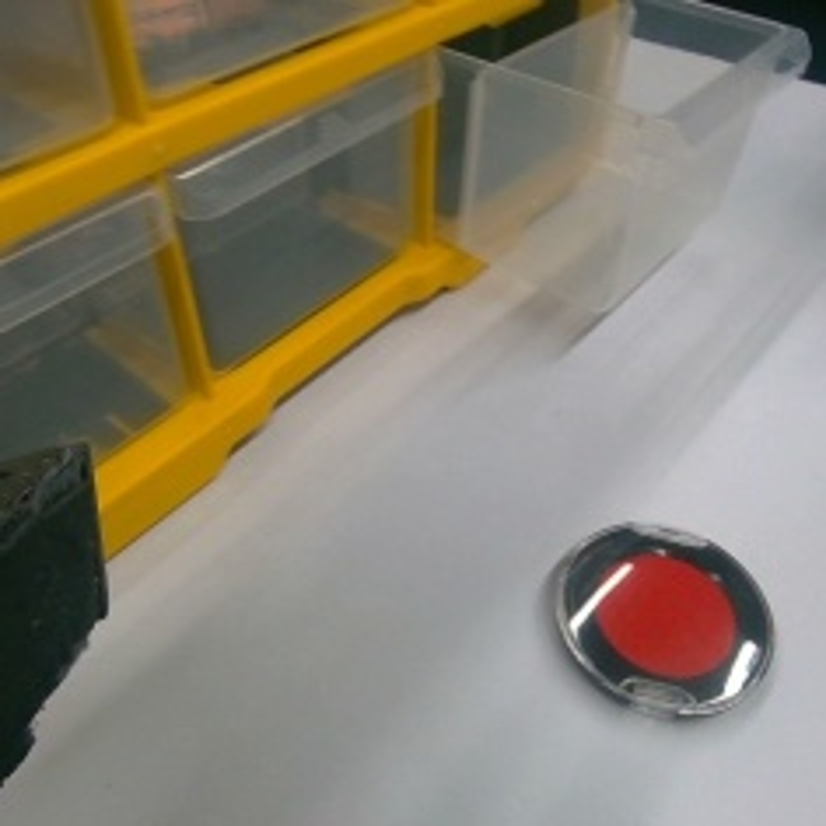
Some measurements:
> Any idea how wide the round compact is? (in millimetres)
64
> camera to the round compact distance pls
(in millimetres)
227
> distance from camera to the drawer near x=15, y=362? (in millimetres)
203
